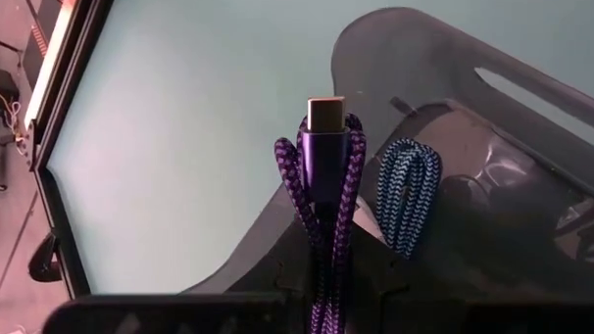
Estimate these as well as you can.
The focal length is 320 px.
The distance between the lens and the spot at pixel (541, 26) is 0.15 m.
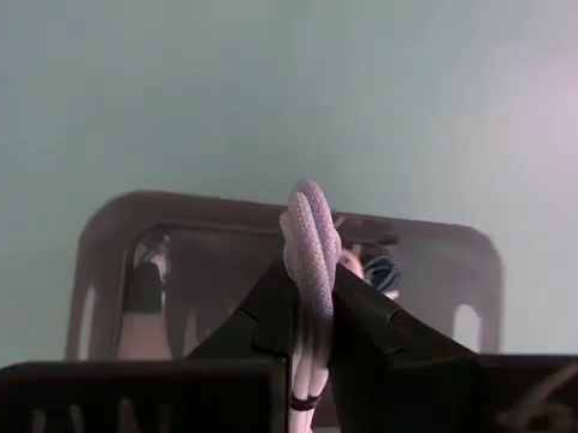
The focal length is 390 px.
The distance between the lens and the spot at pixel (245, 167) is 0.24 m.
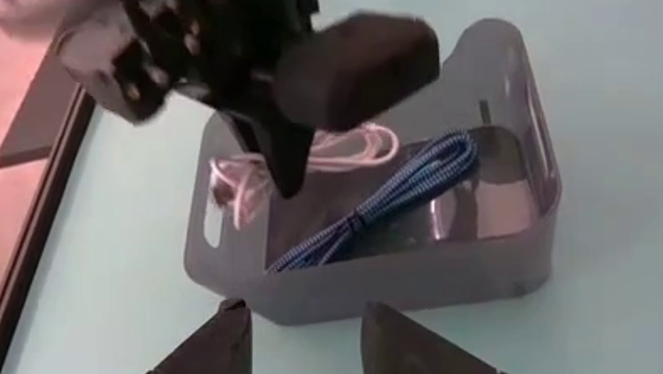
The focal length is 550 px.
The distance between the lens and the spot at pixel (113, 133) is 0.56 m.
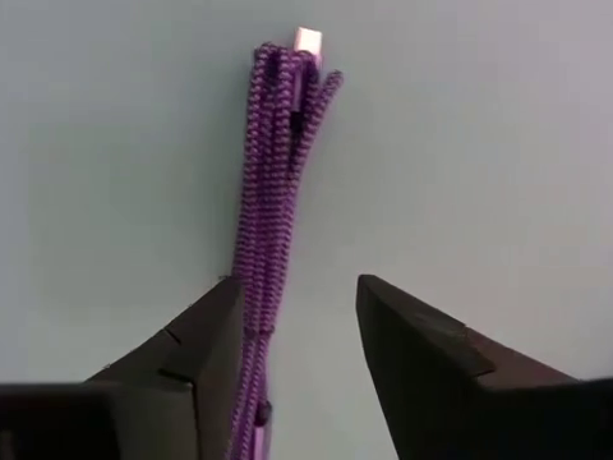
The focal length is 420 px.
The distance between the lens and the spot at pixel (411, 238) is 0.17 m.
